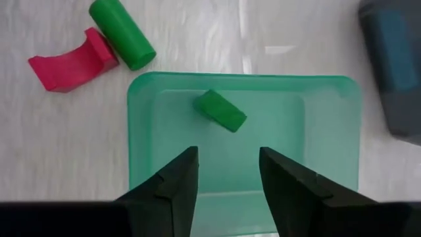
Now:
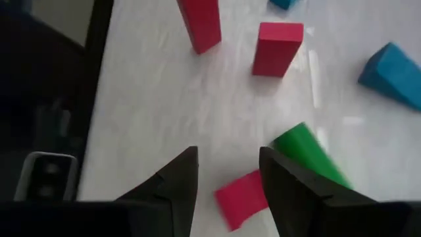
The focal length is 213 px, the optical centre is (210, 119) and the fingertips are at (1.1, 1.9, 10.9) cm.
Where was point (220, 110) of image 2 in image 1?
out of view
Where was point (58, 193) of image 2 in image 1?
out of view
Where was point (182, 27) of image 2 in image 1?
out of view
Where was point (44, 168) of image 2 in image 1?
out of view
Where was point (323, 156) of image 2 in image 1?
[136, 27]
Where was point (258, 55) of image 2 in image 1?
out of view
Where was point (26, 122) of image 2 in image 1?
out of view
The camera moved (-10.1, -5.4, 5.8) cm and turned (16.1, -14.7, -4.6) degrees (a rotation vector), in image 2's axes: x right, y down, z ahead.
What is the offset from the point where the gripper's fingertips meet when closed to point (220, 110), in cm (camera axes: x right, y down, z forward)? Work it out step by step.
Match in image 1: out of view, so can't triangulate
Depth by eye ≈ 21.0 cm
Right of the camera = (x - centre x) · depth / focal length = (220 - 210) · 21.0 / 213 = 1.0 cm
Down from the camera = (y - centre y) · depth / focal length = (110 - 119) · 21.0 / 213 = -0.9 cm
From the fingertips = (right, down, depth) - fingertips = (1.0, -0.9, 21.0) - (1.1, 1.9, 10.9) = (-0.1, -2.8, 10.1) cm
Between the fingers? no
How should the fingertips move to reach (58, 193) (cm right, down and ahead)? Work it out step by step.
Match in image 1: out of view, so can't triangulate
Depth by eye ≈ 18.1 cm
Right of the camera ≈ -13.1 cm
Down from the camera ≈ 6.4 cm
From the fingertips = (right, down, depth) - fingertips = (-13.1, 6.4, 18.1) - (1.1, 1.9, 10.9) = (-14.2, 4.5, 7.2) cm
Between the fingers? no
